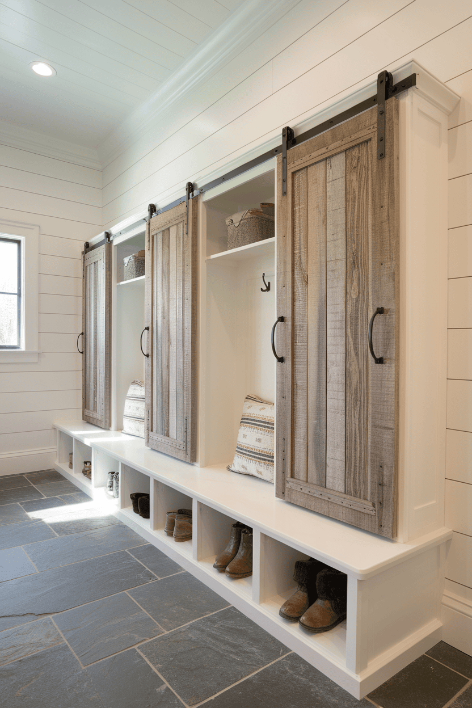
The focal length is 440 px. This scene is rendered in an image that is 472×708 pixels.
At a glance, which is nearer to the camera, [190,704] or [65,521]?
[190,704]

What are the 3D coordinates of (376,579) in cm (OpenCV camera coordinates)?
(44, 70, 137)

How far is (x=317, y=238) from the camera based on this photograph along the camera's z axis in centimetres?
176

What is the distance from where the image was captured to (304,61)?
212cm

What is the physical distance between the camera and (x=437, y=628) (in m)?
1.60

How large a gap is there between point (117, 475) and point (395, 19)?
2872mm

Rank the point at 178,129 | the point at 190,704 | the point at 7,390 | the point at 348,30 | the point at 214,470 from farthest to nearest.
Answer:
the point at 7,390
the point at 178,129
the point at 214,470
the point at 348,30
the point at 190,704

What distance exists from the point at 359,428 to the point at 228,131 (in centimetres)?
194

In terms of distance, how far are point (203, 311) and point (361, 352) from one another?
3.84 feet

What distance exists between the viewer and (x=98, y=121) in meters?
3.71

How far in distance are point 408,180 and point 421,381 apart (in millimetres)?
681

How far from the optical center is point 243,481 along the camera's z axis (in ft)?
7.32

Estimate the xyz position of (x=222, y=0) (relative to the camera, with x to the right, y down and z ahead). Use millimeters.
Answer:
(-70, -1867, 2326)

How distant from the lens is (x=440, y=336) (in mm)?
1613

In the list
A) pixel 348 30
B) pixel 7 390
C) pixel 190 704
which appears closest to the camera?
pixel 190 704

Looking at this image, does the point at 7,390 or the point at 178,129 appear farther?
the point at 7,390

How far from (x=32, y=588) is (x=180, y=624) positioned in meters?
0.74

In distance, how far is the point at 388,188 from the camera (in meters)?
1.50

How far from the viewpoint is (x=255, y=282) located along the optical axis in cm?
262

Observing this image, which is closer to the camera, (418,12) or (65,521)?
(418,12)

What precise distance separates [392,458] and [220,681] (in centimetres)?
90

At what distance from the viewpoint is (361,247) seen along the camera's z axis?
1.58 m

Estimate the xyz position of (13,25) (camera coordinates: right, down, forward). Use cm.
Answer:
(-131, -193, 259)
